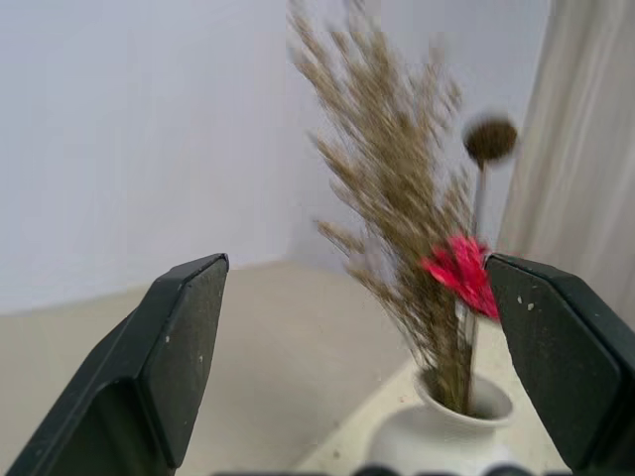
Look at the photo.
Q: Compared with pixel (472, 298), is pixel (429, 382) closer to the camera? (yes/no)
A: no
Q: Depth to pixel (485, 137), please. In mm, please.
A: 205 millimeters
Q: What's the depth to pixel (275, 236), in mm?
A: 838 millimeters
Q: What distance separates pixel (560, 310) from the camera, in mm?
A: 73 millimeters
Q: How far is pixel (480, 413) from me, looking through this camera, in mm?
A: 199 millimeters
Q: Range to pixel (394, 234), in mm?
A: 197 millimeters
